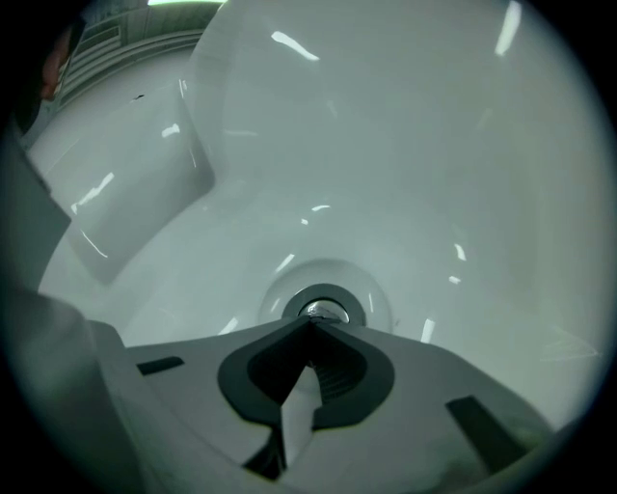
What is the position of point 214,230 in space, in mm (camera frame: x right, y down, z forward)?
(-257, -41, 353)

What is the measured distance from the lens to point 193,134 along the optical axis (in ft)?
1.054

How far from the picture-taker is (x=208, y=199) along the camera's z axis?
0.367 meters

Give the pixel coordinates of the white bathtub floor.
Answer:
(414,174)

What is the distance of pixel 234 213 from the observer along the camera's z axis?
1.170 ft

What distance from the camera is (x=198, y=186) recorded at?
0.368 meters

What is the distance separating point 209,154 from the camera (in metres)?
0.347

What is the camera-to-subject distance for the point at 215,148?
0.338m

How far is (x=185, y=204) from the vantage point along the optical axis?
14.20 inches

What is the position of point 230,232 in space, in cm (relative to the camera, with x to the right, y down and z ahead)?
(-20.4, -3.5, 35.1)

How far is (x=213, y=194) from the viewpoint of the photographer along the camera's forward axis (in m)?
0.368

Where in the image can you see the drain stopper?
[323, 312]
